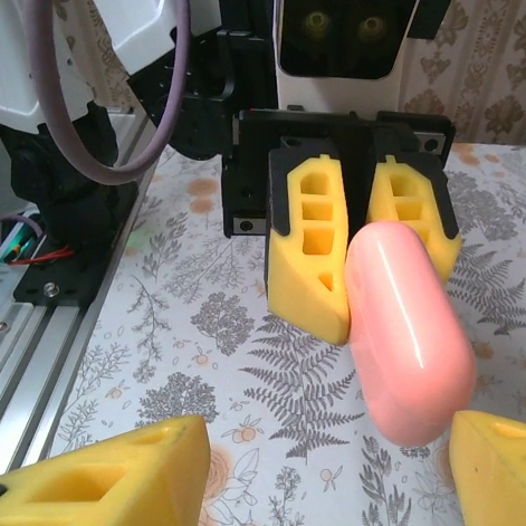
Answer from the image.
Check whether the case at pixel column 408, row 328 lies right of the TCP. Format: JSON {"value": true}
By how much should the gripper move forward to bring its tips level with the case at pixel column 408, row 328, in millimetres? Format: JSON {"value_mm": 19}
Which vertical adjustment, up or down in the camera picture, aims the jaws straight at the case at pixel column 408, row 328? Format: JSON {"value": "up"}
